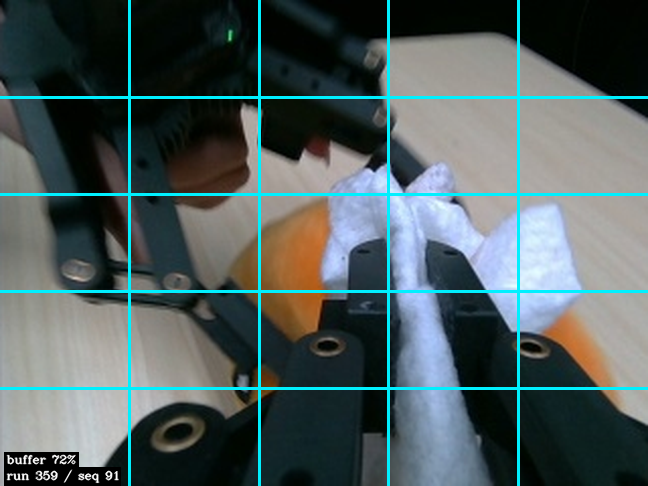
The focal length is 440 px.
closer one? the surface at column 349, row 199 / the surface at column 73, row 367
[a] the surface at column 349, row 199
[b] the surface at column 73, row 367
[a] the surface at column 349, row 199
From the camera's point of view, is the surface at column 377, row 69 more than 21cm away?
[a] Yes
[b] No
[b] No
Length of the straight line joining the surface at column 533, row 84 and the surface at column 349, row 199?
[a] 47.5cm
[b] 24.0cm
[a] 47.5cm
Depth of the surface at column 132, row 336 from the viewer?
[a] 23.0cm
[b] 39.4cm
[a] 23.0cm
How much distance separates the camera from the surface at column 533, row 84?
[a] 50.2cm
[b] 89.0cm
[a] 50.2cm
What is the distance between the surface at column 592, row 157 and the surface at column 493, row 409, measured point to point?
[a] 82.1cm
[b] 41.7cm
[b] 41.7cm
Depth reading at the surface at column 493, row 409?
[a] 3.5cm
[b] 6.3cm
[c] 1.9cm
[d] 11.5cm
[b] 6.3cm
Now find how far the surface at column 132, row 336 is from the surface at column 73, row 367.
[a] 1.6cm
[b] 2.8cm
[b] 2.8cm
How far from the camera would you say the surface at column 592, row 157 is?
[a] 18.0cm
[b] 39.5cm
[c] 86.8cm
[b] 39.5cm
